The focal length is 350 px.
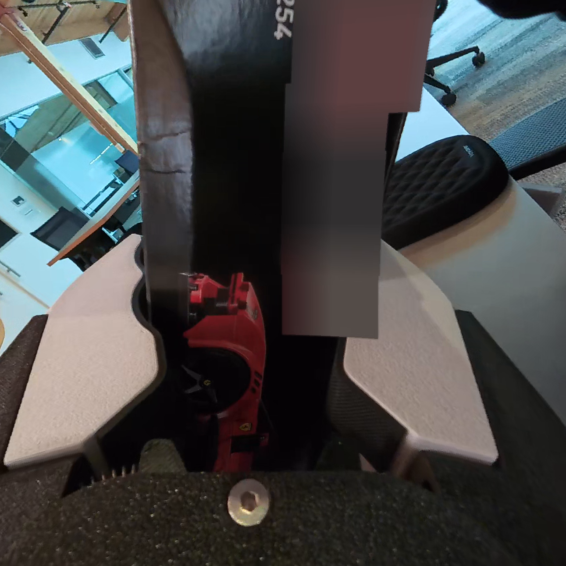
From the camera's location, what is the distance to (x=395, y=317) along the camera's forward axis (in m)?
0.090

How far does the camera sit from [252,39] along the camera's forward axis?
6.3cm

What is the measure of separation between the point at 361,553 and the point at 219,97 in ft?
0.254

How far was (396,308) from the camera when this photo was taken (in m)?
0.093

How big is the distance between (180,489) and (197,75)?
72 mm

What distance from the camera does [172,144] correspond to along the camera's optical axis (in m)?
0.071

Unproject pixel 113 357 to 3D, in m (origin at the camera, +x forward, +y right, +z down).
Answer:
(0.076, -0.038, 0.016)

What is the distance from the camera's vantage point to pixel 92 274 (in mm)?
98

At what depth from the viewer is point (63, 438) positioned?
0.061 meters

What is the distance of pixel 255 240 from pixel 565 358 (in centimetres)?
18.5

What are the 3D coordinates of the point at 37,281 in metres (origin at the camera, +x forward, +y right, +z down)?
(4.632, -3.453, -0.039)

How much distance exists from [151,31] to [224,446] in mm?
104

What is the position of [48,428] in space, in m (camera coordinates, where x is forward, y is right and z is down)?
(0.062, -0.043, 0.026)

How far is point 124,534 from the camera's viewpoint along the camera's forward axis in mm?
48

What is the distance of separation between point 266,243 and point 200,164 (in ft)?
0.076

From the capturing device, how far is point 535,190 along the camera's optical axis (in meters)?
0.616

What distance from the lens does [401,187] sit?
344mm
